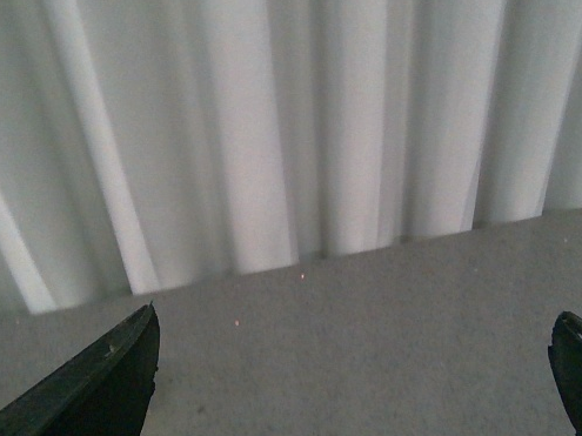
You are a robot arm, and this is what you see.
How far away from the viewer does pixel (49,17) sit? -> approximately 49.4 centimetres
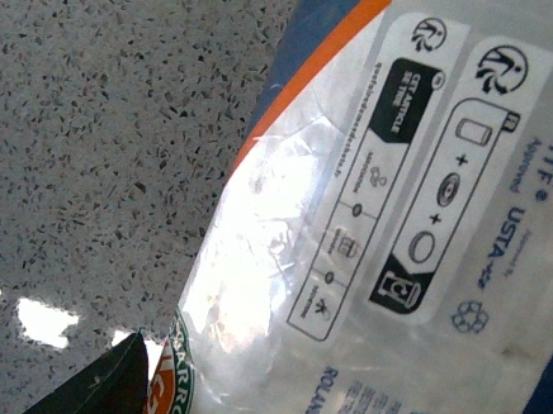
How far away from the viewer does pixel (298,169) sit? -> approximately 7.4 centimetres
